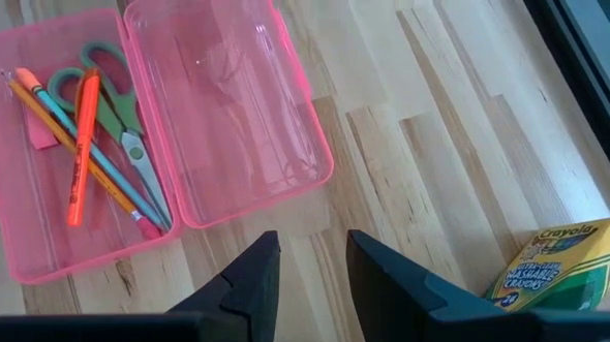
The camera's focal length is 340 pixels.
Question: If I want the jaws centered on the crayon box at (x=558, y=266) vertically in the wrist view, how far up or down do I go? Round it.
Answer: 8 centimetres down

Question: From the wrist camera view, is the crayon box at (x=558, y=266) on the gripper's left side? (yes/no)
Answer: no

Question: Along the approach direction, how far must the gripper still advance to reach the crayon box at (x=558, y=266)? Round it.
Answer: 11 centimetres

